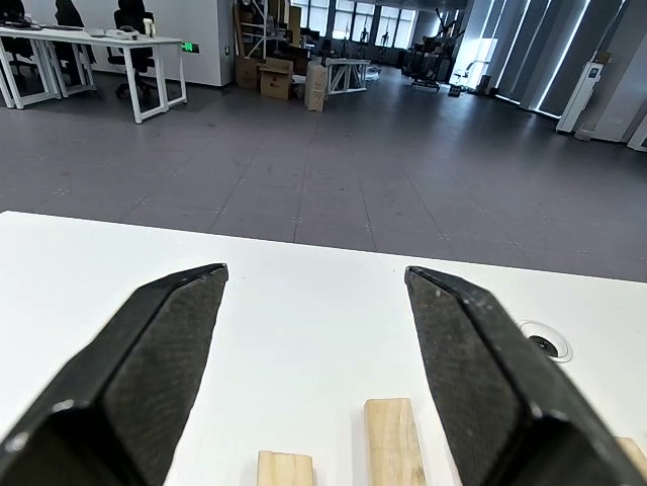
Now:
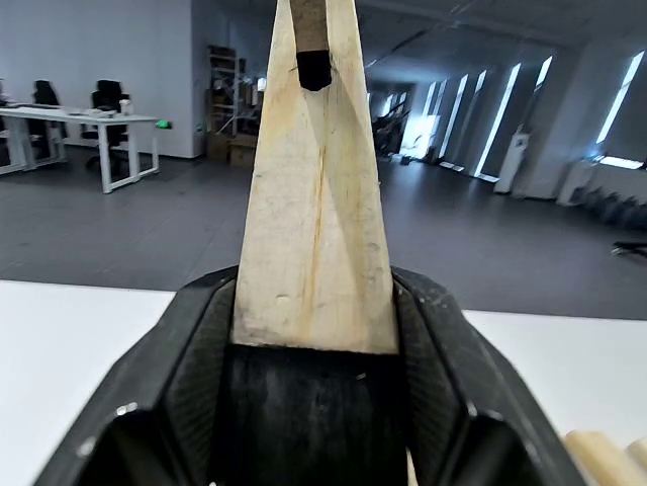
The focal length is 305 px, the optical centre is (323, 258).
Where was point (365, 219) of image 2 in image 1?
moved
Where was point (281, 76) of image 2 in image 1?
out of view
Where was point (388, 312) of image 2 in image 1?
moved
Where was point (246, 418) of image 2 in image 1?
moved
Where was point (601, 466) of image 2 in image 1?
out of view
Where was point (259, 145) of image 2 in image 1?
moved
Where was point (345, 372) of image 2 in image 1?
moved
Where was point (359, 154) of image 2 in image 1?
moved
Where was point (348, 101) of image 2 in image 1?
moved
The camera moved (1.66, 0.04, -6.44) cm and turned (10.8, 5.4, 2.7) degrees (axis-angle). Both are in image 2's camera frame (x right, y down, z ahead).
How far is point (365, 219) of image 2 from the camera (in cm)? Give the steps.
Same point in image 1: it moved, so can't triangulate
Depth by eye ≈ 8.4 cm
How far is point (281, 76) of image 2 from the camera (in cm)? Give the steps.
Same point in image 1: out of view, so can't triangulate
Depth by eye ≈ 10.0 cm
